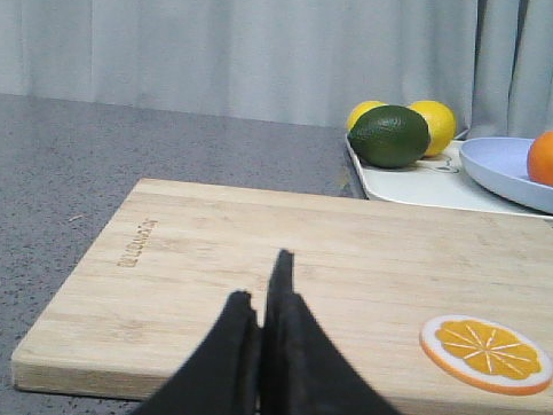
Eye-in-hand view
I'd like the distance from the camera to the spot at (253,20). Measure in millimetres.
~730 mm
What's the camera depth reading for the spot at (379,23)? Measure in millimetres.
~737 mm
how far is it the spot at (379,23) to the spot at (323,141)
Measure in millimetres.
~179 mm
Depth check: which is nearer the camera, the spot at (111,384) or the spot at (323,141)?
the spot at (111,384)
How far does the camera sit from the spot at (310,362)? Measure in millimetres.
~88 mm
In this picture, how far from the camera is the spot at (22,94)? Measure in millimetres.
~762 mm
